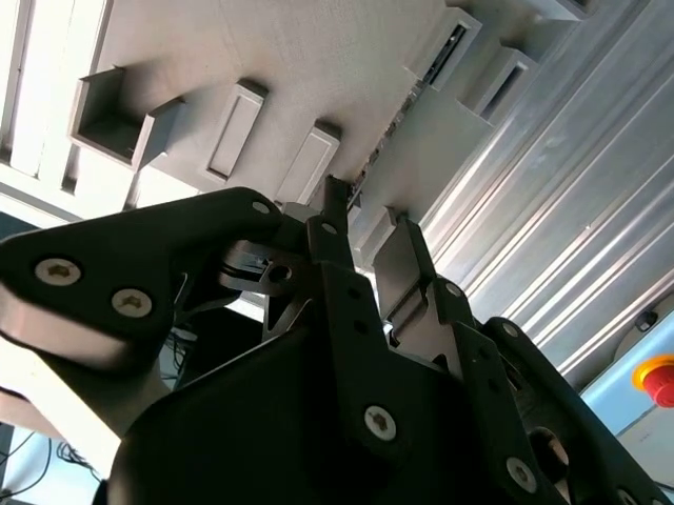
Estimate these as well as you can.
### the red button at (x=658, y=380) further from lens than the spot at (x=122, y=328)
Yes

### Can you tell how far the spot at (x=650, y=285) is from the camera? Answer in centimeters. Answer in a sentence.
The estimated depth of the spot at (x=650, y=285) from the camera is 30.3 cm.

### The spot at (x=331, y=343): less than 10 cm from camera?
Yes

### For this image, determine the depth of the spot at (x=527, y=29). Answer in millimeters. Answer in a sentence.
The spot at (x=527, y=29) is at a depth of 217 mm.

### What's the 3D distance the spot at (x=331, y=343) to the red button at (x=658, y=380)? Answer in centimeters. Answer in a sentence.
The segment joining the spot at (x=331, y=343) and the red button at (x=658, y=380) has a length of 31.8 cm.

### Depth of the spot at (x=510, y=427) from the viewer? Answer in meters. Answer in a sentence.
Along the camera's viewing axis, the spot at (x=510, y=427) is 0.078 m out.

